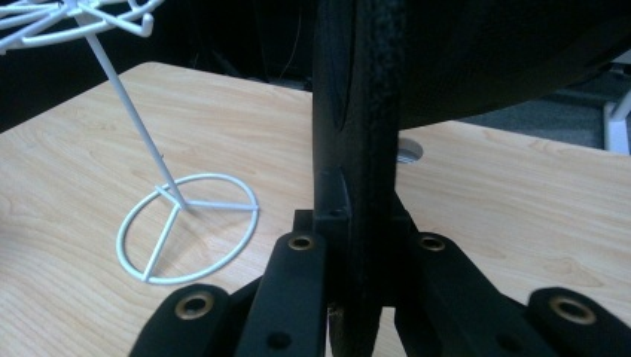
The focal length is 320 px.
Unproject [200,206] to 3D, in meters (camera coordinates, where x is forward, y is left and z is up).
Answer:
(0.341, 0.121, -0.030)

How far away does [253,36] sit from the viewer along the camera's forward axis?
151.8 cm

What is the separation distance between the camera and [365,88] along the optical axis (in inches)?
2.09

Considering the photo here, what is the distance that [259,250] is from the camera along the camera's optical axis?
29.4 centimetres

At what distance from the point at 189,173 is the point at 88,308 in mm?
168

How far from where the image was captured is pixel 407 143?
39.5 cm

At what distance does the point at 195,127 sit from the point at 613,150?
1.478 m

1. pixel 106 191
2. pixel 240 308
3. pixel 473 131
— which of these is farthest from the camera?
pixel 473 131

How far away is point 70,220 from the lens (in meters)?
0.338

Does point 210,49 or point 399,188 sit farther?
point 210,49

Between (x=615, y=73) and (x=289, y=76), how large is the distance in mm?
1704

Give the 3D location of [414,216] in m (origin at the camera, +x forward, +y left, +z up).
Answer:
(0.311, -0.096, -0.037)

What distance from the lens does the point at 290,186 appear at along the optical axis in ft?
1.158

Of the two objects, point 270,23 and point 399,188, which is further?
point 270,23

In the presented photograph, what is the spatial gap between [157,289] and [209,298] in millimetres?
252

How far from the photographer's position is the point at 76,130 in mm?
472

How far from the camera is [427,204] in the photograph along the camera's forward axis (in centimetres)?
32.1

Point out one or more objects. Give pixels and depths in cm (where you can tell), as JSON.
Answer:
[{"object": "rack", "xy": [185, 226], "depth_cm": 32.0}, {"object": "cap", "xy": [476, 51]}]
